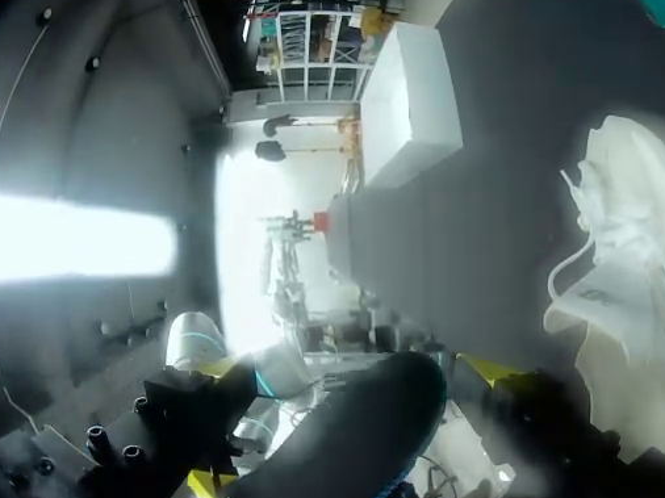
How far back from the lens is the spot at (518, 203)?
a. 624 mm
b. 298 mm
b.
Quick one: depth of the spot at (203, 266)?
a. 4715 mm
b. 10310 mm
a.
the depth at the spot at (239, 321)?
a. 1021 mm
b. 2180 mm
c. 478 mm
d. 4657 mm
d.
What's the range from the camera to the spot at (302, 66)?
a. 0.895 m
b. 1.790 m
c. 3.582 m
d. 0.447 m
c.
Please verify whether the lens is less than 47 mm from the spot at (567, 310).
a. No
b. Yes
a.
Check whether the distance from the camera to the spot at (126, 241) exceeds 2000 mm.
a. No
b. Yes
b.
